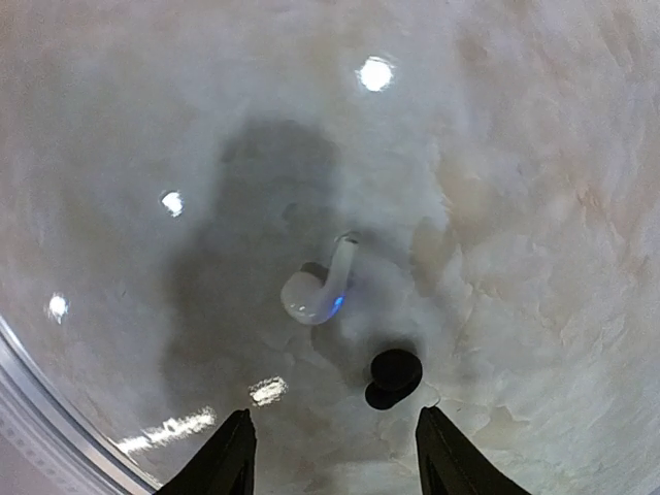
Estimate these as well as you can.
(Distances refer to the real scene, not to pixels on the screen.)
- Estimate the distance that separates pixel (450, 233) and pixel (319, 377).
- Best guess: 7.6 cm.
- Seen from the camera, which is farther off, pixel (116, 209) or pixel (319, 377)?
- Looks like pixel (319, 377).
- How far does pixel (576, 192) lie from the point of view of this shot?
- Roughly 11.1 cm from the viewpoint.
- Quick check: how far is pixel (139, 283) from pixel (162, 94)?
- Around 7.0 cm, point to point.
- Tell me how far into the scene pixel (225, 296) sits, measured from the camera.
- 12.3 cm from the camera.
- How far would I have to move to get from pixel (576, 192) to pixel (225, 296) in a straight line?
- Approximately 13.8 cm.
